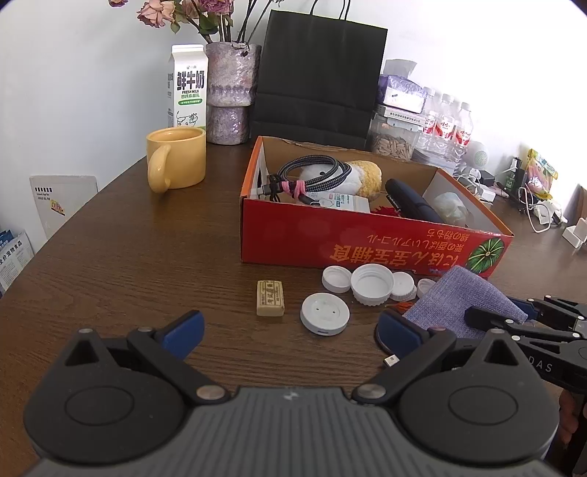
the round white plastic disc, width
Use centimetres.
4.1
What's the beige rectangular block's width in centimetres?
2.3
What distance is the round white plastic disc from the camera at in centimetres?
21.8
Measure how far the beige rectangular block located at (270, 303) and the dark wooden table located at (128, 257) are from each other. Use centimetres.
16.3
